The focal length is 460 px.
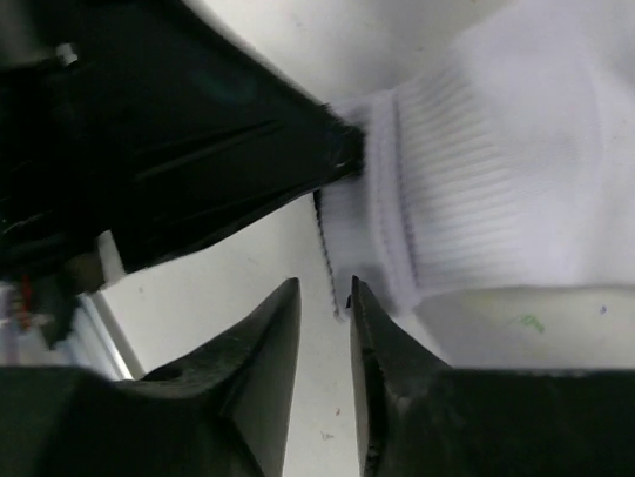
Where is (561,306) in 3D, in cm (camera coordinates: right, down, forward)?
(7.2, 2.0, 13.3)

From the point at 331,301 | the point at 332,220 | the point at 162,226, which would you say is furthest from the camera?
the point at 331,301

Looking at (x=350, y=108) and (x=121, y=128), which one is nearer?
(x=121, y=128)

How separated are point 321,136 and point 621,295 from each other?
0.098 m

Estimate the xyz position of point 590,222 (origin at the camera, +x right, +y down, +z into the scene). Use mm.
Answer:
(75, -4, 123)

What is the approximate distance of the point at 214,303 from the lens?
250 mm

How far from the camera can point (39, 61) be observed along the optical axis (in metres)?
0.087

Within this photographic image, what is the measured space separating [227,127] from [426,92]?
7.0 centimetres

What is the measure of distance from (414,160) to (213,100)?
0.069 metres

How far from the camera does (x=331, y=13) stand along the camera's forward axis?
0.585 feet

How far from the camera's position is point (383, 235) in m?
0.159

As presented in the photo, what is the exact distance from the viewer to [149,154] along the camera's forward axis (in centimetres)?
11.0

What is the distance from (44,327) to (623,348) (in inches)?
16.34

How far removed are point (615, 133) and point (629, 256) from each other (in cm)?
3.3

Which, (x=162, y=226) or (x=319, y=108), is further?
(x=319, y=108)

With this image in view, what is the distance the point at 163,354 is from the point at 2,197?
21.8 centimetres

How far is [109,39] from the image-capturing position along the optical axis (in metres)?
0.098

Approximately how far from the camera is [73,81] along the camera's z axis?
0.094 metres

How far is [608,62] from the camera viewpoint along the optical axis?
118 millimetres

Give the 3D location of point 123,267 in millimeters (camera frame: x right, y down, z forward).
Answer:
(-47, 7, 113)

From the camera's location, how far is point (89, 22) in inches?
3.67

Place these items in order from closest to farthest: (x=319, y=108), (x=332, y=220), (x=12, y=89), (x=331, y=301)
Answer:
(x=12, y=89), (x=319, y=108), (x=332, y=220), (x=331, y=301)

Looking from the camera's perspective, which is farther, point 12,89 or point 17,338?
point 17,338
